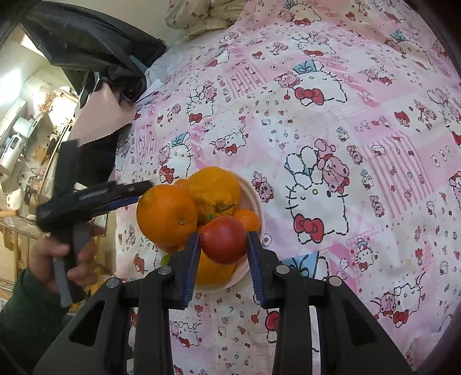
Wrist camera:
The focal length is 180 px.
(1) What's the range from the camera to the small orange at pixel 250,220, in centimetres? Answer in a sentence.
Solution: The small orange at pixel 250,220 appears at a camera distance of 20.6 cm.
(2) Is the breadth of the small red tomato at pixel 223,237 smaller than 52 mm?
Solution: yes
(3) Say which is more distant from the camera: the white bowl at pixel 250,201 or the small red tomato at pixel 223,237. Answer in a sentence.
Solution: Of the white bowl at pixel 250,201 and the small red tomato at pixel 223,237, the more remote from the camera is the white bowl.
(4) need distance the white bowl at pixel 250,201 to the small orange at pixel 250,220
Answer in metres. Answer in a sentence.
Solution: The white bowl at pixel 250,201 and the small orange at pixel 250,220 are 0.046 m apart.
